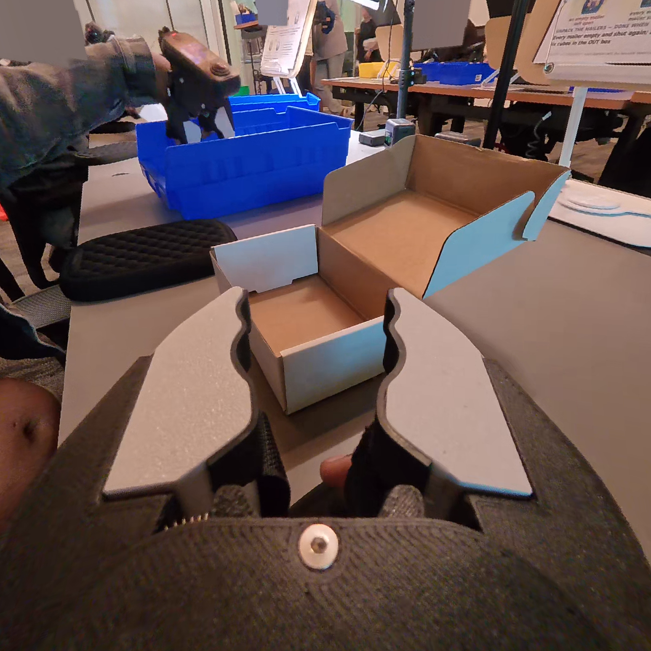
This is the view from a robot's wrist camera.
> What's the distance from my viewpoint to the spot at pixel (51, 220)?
roughly 895 mm
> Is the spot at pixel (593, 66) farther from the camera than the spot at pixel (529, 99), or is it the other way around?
the spot at pixel (529, 99)
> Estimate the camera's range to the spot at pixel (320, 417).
roughly 223 mm
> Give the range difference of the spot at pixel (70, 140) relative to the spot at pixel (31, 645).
roughly 405 mm
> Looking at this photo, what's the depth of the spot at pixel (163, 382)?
roughly 83 mm
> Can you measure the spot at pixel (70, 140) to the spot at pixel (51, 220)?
roughly 597 mm
